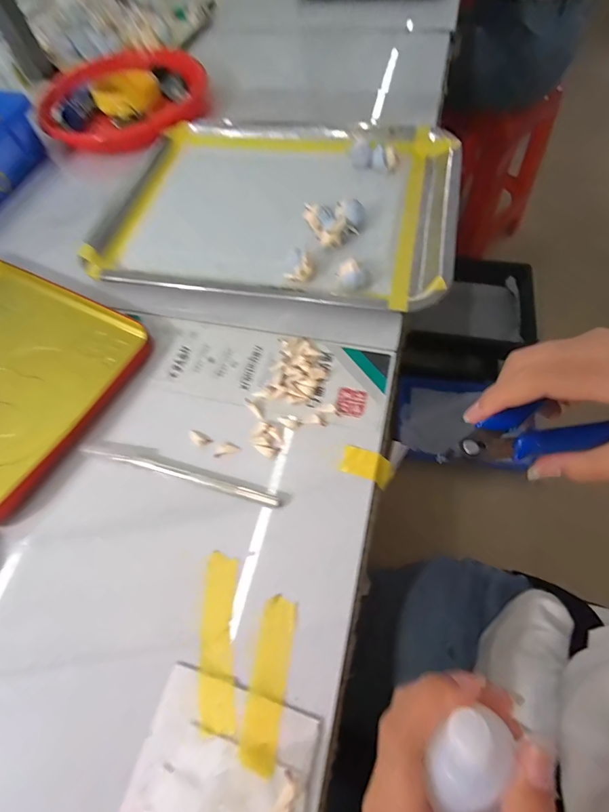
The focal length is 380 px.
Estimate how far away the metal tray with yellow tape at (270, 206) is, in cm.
39.6
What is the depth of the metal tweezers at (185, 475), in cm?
27.4
